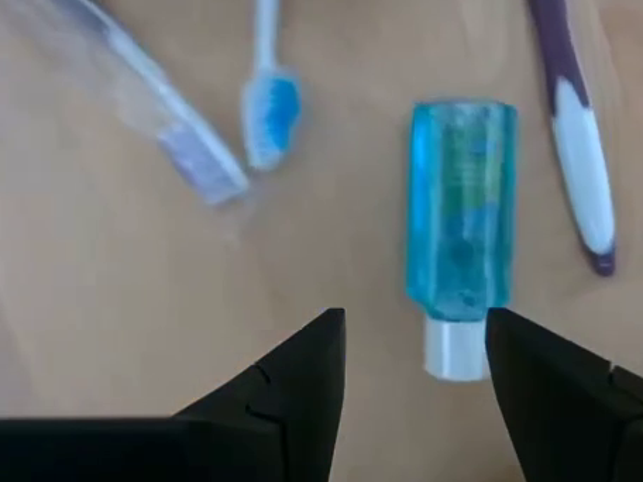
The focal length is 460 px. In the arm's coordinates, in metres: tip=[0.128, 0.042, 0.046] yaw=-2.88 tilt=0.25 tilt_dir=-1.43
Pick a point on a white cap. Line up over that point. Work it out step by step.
White cap: pixel (456, 351)
Spot straight below the gripper: (397, 281)
Offset right in the picture ≈ 0.018 m
Offset up in the picture ≈ -0.019 m
Picture right, in the arm's axes = (cos(yaw), sin(yaw)) = (cos(-2.88), sin(-2.88)) = (-0.966, -0.259)
Picture up, in the arm's axes = (-sin(yaw), cos(yaw)) = (0.259, -0.966)
Move = offset right * picture right + offset up * picture up = 0.018 * (-0.966, -0.259) + (-0.019) * (0.259, -0.966) = (-0.022, 0.014) m
Target = tip + move = (0.128, 0.042) + (-0.022, 0.014) = (0.106, 0.056) m
Length of the move = sqrt((-0.022)^2 + 0.014^2) = 0.026 m
Lined up already (within 0.02 m)? 0.026 >= 0.02, so no
